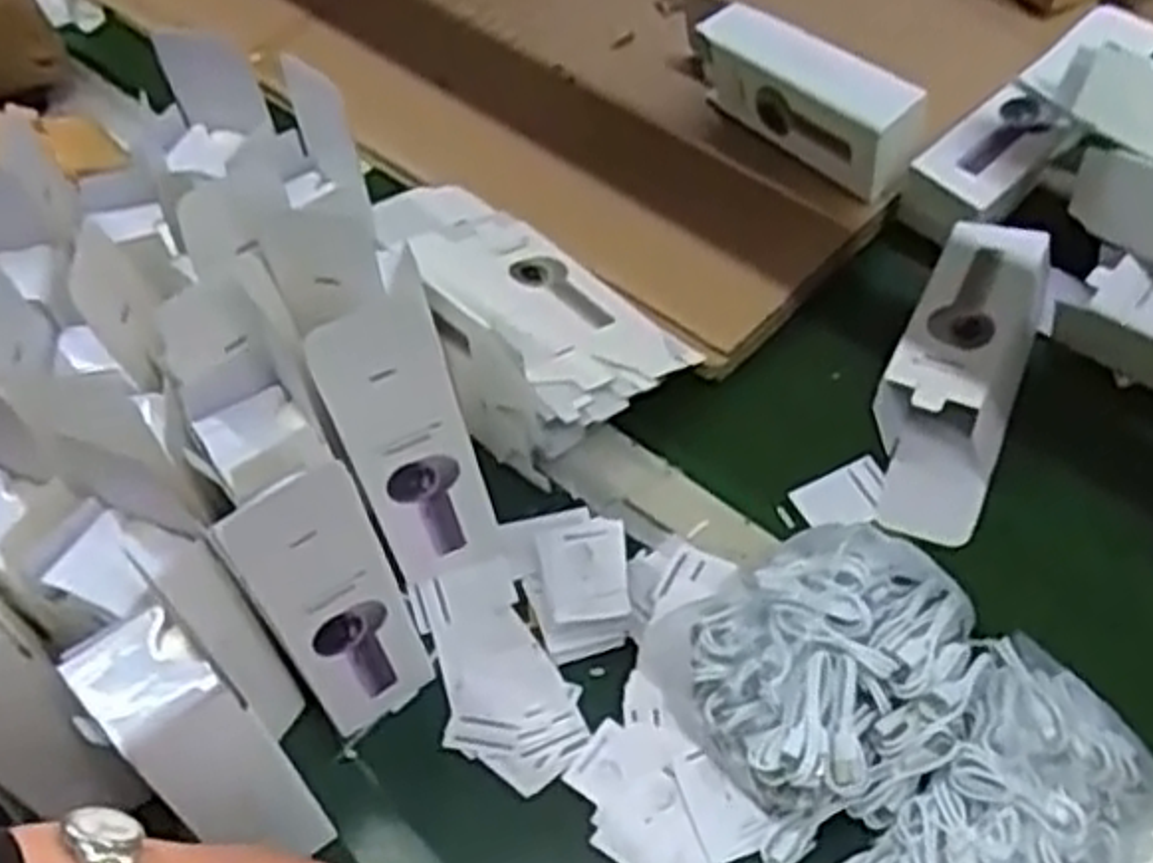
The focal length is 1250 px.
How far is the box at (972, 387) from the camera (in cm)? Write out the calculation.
Opposite edges: (1000, 225), (902, 535)
Physical span ≈ 22.3 cm
Apparent span = √((1000 − 902)² + (535 − 225)²) = 325 px
Distance from the camera = focal length × physical span ÷ apparent span = 1250 × 22.3 ÷ 325 = 85.8 cm
